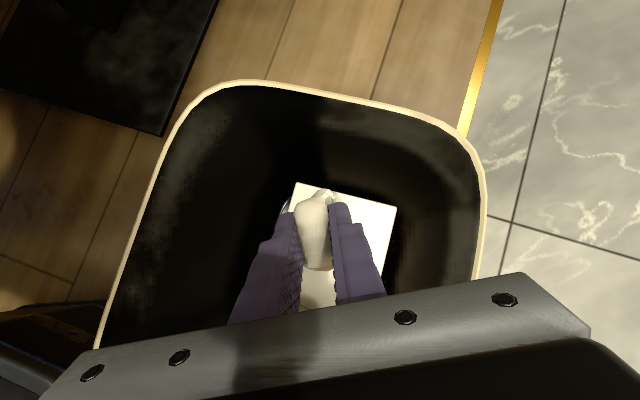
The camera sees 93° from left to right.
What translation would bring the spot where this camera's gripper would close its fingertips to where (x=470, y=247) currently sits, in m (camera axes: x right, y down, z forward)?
(0.106, 0.017, 0.025)

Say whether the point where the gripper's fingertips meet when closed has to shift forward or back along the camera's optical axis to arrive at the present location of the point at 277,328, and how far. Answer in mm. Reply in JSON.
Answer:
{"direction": "back", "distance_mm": 115}

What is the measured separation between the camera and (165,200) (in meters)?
0.243

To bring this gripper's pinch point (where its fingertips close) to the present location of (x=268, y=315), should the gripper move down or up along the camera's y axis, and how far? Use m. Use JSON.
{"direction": "down", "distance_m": 0.020}

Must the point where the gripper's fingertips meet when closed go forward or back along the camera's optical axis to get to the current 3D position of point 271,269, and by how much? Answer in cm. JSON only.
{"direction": "back", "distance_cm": 6.7}

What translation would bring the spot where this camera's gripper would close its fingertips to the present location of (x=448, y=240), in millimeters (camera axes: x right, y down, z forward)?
(106, 17, 60)

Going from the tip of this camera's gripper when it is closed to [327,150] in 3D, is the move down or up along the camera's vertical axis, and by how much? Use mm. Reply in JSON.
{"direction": "up", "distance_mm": 68}

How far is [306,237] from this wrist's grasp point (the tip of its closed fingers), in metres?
0.024

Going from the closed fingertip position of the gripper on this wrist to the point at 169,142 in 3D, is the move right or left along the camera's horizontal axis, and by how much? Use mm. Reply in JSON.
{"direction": "left", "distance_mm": 113}

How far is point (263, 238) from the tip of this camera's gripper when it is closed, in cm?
31.0

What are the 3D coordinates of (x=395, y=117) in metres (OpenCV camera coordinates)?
(0.057, -0.062, 0.229)

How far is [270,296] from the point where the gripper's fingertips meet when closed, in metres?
0.085

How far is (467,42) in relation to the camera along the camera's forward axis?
54.3 centimetres

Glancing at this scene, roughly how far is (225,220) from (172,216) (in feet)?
0.303

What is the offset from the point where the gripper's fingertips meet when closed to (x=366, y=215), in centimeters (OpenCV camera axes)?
(4.6, -0.1, 10.0)

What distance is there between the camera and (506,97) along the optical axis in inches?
20.47

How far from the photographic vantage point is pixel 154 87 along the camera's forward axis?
1.881 feet

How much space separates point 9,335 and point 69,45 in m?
0.569

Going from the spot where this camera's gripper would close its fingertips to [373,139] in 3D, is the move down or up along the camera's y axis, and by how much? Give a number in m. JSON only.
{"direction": "up", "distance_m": 0.069}

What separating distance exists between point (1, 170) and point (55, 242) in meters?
0.195
